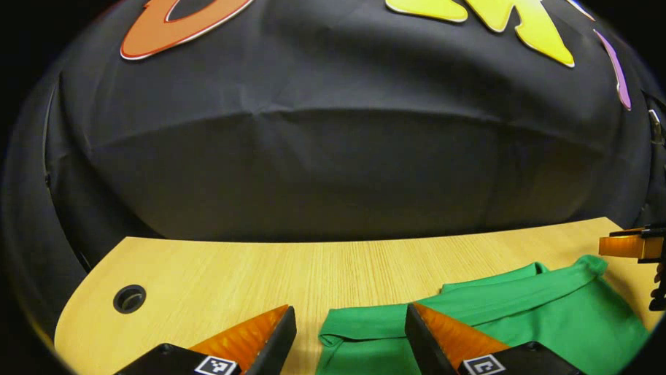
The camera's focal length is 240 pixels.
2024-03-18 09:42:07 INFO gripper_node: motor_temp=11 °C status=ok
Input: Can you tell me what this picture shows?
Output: A gripper with orange and black fingers is over a light wooden table with a green cloth on it, in front of a black covering with colourful shapes.
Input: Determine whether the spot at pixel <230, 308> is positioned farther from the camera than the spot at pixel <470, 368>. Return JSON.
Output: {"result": true}
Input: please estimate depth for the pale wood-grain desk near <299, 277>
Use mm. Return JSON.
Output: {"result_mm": 215}
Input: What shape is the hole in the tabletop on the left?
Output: The hole in the tabletop is round.
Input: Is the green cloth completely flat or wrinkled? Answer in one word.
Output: Wrinkled
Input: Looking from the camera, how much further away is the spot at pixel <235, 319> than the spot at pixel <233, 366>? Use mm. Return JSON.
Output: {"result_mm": 102}
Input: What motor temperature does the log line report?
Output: The log line reports a motor temperature of 11 °C.
